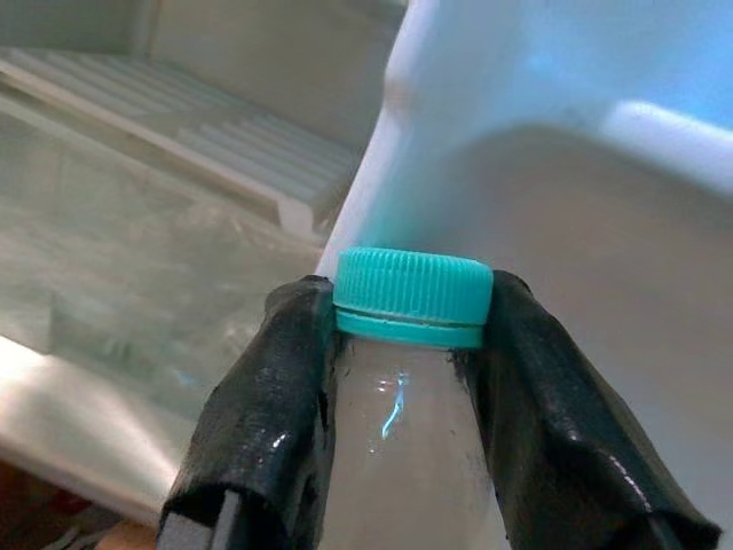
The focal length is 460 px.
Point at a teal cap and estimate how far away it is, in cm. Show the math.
Position in the image: (393, 295)
Opposite edges: (334, 287), (488, 307)
Apparent span = √((488 − 334)² + (307 − 287)²) = 155 px
Physical span ≈ 2.9 cm
Distance from the camera = focal length × physical span / apparent span = 460 × 2.9 / 155 = 8.6 cm
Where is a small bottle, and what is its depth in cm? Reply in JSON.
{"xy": [410, 487], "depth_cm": 9.4}
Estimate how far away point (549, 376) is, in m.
0.06
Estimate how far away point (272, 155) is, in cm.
34.7
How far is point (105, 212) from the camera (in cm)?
35.6
